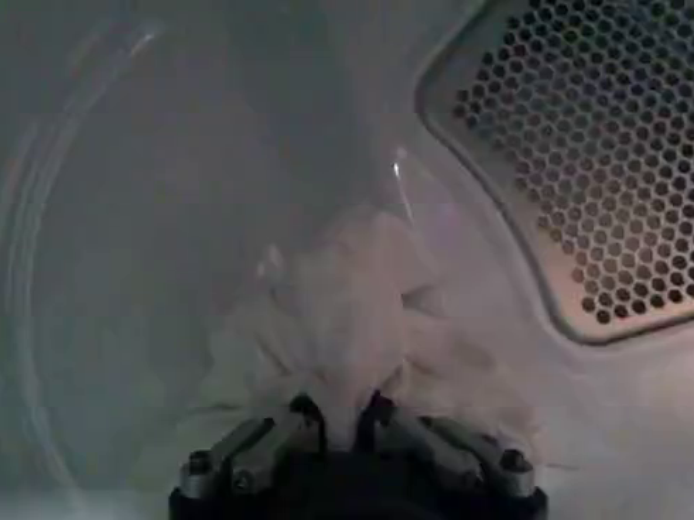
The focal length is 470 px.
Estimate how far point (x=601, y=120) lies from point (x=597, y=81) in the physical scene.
1.3 cm
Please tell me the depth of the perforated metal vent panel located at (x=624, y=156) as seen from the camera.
15.4 cm
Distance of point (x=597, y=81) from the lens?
15.5 cm
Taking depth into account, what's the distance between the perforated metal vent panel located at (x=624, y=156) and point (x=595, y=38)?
3.9 cm
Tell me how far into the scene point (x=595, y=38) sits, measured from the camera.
15.7 cm
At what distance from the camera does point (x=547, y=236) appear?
15.7 cm
